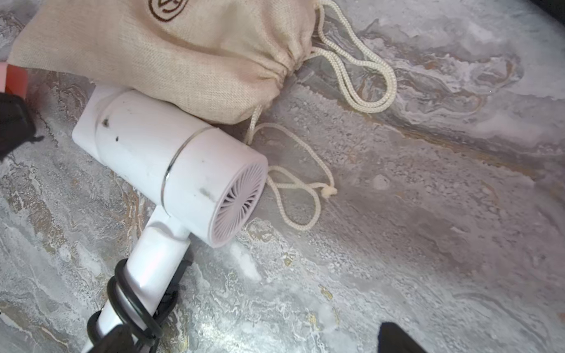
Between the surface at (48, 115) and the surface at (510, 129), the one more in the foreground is the surface at (510, 129).
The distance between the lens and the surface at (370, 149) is 8 in.
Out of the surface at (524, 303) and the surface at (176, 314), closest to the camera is the surface at (524, 303).
